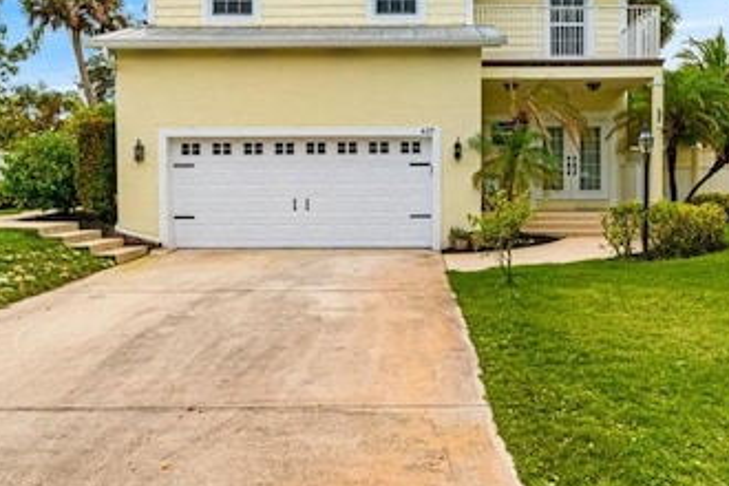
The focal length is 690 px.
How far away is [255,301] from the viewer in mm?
8324

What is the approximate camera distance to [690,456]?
154 inches

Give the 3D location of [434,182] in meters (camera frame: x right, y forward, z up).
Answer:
(1.27, 12.42, 1.13)

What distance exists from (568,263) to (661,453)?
6.64 meters

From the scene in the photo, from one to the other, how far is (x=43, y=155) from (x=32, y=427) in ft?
31.3

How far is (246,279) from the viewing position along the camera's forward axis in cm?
971

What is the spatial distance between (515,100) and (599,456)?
34.9 ft

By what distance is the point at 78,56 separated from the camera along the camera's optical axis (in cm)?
2789

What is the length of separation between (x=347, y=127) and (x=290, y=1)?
2.86m

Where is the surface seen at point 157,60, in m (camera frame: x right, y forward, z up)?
(-3.73, 12.22, 3.32)

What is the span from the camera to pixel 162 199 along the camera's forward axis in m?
12.5

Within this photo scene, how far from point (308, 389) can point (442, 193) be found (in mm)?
7601

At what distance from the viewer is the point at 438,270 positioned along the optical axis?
1034cm

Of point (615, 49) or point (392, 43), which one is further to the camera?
point (615, 49)

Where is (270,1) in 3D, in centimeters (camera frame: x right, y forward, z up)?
(-180, 1286, 468)

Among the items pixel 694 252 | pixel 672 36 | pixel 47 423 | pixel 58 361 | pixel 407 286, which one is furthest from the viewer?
pixel 672 36

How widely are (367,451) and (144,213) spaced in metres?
9.47

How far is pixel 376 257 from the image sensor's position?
11669mm

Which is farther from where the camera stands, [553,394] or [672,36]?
[672,36]

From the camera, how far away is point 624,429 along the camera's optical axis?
4.27 m

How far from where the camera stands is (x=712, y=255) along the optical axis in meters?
10.6

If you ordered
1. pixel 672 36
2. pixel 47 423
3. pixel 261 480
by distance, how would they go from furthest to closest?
pixel 672 36 → pixel 47 423 → pixel 261 480

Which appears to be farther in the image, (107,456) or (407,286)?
(407,286)
